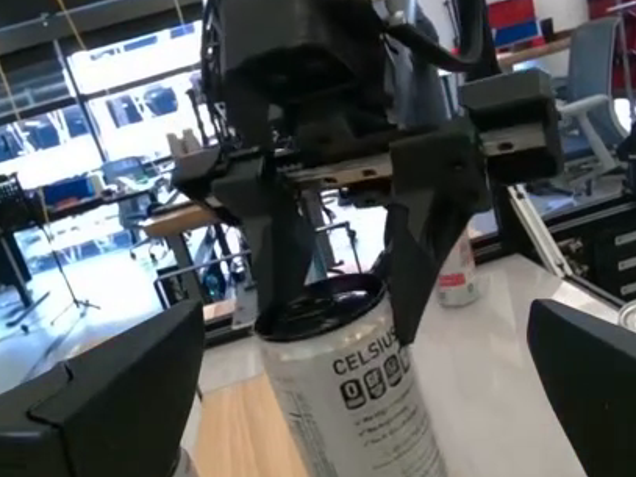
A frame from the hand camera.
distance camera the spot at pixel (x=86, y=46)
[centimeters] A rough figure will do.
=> 348 centimeters.
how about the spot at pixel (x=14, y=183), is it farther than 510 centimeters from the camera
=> No.
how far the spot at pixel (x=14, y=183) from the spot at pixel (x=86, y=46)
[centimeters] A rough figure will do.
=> 107 centimeters.
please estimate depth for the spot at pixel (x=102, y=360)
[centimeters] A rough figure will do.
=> 8 centimeters.
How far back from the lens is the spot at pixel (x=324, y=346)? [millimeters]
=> 179 millimeters.
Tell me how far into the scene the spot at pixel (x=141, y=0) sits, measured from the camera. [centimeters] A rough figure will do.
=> 343 centimeters.
